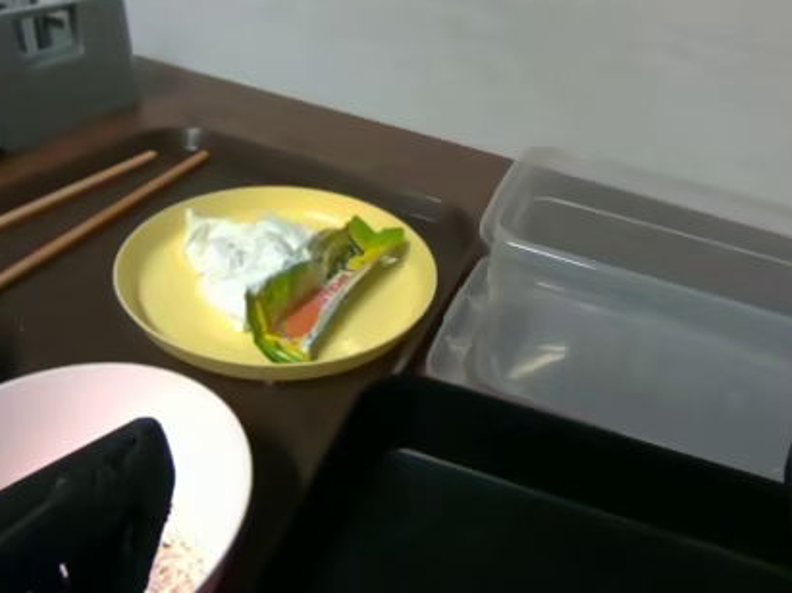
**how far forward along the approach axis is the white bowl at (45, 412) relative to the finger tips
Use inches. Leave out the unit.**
4.8

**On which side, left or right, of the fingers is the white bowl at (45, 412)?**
left

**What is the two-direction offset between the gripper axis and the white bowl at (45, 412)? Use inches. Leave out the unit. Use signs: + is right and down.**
[-6.5, 3.6]

